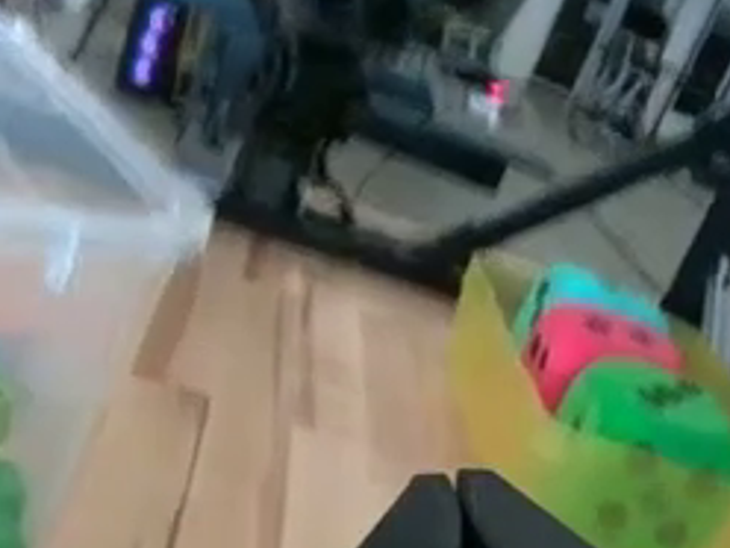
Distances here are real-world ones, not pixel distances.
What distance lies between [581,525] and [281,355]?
203mm

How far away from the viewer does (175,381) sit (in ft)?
1.614

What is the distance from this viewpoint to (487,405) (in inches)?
21.28

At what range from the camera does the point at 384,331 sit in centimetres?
66.5

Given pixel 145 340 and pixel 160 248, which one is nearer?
pixel 160 248

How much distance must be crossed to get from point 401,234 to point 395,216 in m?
0.066

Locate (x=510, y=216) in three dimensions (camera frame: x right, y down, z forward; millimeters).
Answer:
(117, -45, 769)

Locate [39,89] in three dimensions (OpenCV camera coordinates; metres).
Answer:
(-0.112, -0.063, 0.333)

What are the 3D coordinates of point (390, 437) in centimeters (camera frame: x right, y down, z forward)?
(1.4, 9.0, 51.9)

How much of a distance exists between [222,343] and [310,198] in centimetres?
26.4

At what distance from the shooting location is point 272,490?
42.9 cm

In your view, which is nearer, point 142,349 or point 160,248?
point 160,248

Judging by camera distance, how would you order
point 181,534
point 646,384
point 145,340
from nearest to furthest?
point 181,534 → point 646,384 → point 145,340

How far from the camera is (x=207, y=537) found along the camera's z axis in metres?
0.380

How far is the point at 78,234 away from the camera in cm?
24.2

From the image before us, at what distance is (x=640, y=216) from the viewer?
0.865 meters

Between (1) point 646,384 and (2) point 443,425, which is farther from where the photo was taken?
(2) point 443,425

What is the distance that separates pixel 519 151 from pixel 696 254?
45.8 centimetres

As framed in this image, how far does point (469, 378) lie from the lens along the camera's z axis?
1.962 ft

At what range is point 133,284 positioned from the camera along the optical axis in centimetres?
25.9

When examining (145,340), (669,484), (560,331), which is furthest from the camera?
(560,331)

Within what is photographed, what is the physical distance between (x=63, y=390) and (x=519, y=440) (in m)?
0.266

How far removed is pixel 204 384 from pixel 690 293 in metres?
0.459
